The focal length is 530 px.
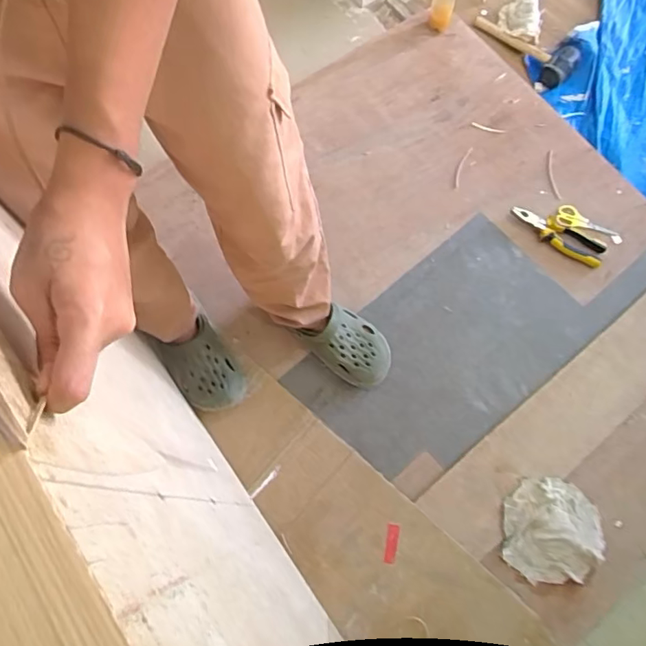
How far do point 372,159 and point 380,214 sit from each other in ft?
0.51

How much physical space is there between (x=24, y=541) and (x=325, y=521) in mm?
778

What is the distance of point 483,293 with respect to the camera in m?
1.10

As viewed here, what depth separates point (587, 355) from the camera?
3.411ft

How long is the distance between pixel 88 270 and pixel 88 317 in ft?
0.09

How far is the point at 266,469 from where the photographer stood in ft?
3.16

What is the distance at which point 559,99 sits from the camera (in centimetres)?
136.5

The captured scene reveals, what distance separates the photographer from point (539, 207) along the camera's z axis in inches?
46.11

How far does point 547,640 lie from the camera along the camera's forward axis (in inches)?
33.93

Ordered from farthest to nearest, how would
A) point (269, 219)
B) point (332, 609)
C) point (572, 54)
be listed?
point (572, 54)
point (332, 609)
point (269, 219)

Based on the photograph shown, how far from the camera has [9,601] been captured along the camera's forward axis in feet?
0.66

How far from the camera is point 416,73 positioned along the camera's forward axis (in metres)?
1.29

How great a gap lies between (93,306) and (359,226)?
90.0 cm

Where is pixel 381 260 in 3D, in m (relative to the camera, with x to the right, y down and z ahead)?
(0.121, -0.131, 1.111)

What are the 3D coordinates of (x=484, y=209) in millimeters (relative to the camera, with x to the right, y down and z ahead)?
(354, -249, 1169)

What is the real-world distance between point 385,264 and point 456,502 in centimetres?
47.8

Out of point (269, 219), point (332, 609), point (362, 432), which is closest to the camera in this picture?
point (269, 219)

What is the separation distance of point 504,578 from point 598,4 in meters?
1.51

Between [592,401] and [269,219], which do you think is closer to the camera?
[269,219]

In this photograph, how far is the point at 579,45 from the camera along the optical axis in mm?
1352

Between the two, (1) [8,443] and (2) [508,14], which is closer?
(1) [8,443]

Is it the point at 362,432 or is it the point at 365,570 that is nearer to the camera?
the point at 365,570

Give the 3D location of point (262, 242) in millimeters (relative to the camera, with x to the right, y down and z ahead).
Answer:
(-81, -108, 720)
